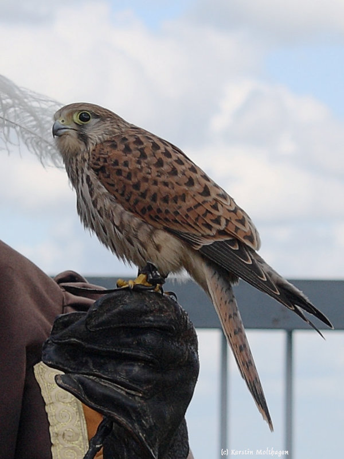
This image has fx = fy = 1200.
the grey metal fence post at x=289, y=393 z-depth: 2.05 m
the spot at pixel x=156, y=360 depth from viewpoint: 1.23 m
est. distance the grey metal fence post at x=289, y=393 to the spot at pixel x=156, y=360: 0.86 m
straight-line distance the spot at pixel x=106, y=221 to the spot at pixel x=141, y=354: 0.18 m
the spot at pixel x=258, y=281 depth from viewpoint: 1.29 m
depth of the spot at pixel x=106, y=221: 1.33 m
